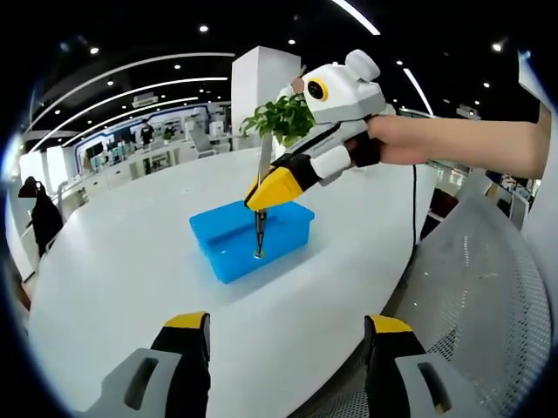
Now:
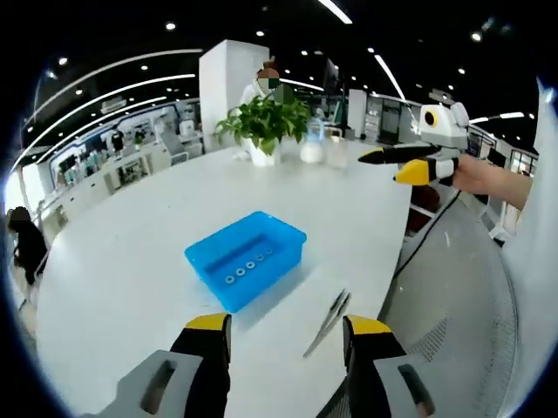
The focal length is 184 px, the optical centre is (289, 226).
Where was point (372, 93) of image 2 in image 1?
[401, 107]
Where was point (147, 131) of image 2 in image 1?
[177, 129]
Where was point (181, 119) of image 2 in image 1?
[212, 120]
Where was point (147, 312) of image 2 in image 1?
[142, 273]
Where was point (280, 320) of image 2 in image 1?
[273, 297]
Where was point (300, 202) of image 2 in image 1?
[317, 194]
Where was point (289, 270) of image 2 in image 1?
[293, 250]
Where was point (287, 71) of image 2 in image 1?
hidden
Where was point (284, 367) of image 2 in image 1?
[266, 348]
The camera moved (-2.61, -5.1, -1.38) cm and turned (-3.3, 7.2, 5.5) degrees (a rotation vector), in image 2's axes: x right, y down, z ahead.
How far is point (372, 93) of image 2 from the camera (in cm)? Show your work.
In image 1: (401, 107)
Lens distortion: too large to triangulate
Depth ≈ 413.7 cm
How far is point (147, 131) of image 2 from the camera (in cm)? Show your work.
In image 1: (177, 129)
Lens distortion: too large to triangulate
Depth ≈ 326.4 cm
